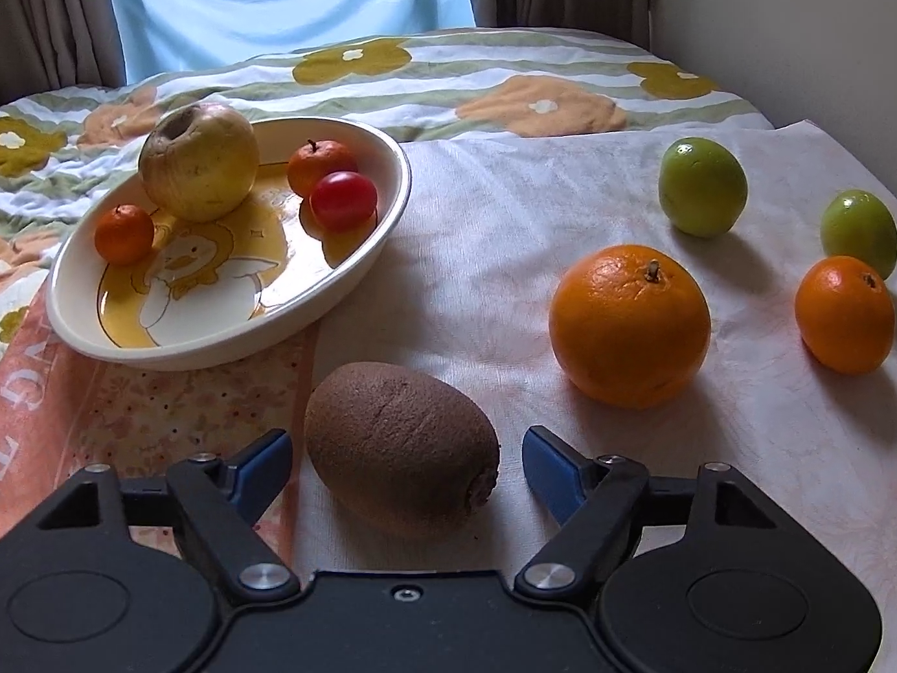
<question>From this photo, how wide is the brown kiwi? I need it in centimetres. Roughly is fine. Return JSON.</question>
<answer>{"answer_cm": 6}</answer>
<question>distance from camera to the cream plate? I need it in centimetres. Roughly is fine. Return JSON.</question>
<answer>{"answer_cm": 17}</answer>
<question>As seen in the photo, which lies farther from the camera: the flowered bedspread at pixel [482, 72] or the yellow apple? Return JSON.</question>
<answer>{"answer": "flowered bedspread"}</answer>
<question>When you look at this picture and think about how far things are from the camera, which would you say is nearer, the red tomato or the brown kiwi? Return JSON.</question>
<answer>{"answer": "brown kiwi"}</answer>
